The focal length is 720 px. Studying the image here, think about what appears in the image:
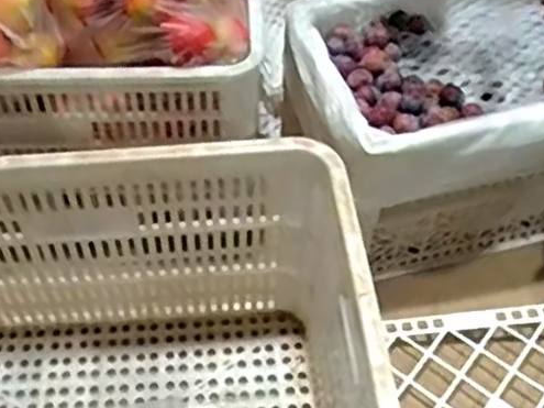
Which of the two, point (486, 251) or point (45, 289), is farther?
point (486, 251)

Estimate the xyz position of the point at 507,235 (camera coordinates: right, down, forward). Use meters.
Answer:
(0.366, 0.048, 1.168)

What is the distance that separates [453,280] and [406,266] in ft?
0.259

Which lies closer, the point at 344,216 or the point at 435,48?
the point at 344,216

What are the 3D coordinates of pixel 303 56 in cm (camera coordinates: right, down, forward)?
(4.3, -20.4, 99.6)

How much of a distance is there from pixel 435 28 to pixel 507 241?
35.2 centimetres

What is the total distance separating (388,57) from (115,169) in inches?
17.45

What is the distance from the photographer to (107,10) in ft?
2.815

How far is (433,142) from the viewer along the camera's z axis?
0.896m

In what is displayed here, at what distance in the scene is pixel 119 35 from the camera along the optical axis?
0.882m

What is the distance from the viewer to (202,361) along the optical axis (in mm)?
1021

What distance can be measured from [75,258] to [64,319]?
0.485 ft

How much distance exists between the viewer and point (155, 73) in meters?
0.904

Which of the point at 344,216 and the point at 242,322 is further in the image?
the point at 242,322

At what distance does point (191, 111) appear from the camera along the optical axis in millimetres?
958

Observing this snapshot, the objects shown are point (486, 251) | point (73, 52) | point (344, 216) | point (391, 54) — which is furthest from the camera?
point (486, 251)

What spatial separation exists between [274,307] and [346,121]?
31.8 cm

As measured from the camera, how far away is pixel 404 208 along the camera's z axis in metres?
1.008

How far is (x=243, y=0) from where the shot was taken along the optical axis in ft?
3.349

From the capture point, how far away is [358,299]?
687mm

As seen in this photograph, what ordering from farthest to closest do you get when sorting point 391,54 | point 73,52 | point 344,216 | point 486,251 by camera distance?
point 486,251 → point 391,54 → point 73,52 → point 344,216

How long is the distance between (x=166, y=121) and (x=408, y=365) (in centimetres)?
48.0

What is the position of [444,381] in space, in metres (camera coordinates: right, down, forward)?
(0.235, 0.241, 1.028)
